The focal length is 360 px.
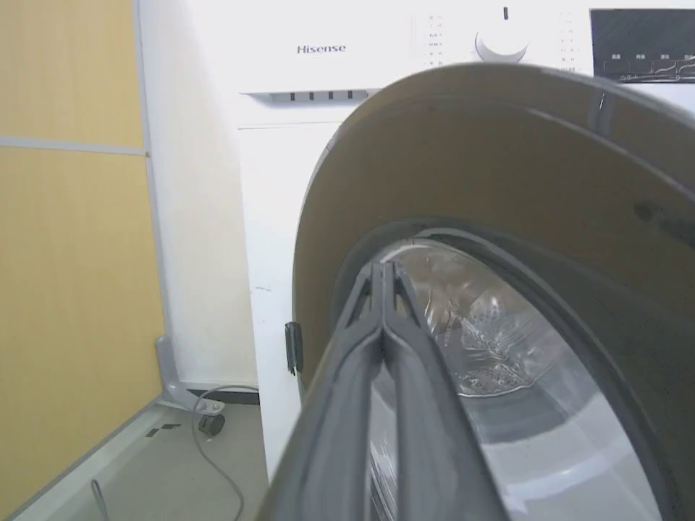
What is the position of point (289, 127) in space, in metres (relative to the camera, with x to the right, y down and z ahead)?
(-0.067, -0.155, 0.416)

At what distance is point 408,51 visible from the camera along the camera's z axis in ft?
1.240

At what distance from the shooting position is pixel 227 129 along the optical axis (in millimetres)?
946

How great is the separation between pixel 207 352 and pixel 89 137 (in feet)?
2.114

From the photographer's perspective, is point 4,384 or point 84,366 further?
point 84,366

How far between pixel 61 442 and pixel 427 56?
3.456 feet

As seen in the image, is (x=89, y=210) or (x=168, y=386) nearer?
(x=89, y=210)

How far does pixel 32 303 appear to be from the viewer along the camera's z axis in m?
0.751

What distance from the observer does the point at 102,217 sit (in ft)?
2.884

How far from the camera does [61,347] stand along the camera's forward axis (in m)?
0.817

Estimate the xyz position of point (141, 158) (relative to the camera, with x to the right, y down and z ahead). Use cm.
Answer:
(-53.8, -26.7, 97.0)

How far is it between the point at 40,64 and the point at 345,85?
69.8 centimetres

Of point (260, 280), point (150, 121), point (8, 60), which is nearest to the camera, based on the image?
point (260, 280)

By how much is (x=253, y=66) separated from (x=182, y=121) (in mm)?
657

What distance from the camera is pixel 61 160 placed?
77.9cm

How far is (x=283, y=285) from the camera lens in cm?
44.9

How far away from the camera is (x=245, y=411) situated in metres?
1.095

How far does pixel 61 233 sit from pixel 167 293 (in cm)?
34.8

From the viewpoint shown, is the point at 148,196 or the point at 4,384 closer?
the point at 4,384

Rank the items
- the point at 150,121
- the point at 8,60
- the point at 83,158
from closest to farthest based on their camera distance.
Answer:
the point at 8,60 < the point at 83,158 < the point at 150,121

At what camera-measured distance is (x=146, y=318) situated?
1.031m

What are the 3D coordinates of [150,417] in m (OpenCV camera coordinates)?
(-0.575, 0.460, 1.098)

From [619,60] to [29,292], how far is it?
1.043 m
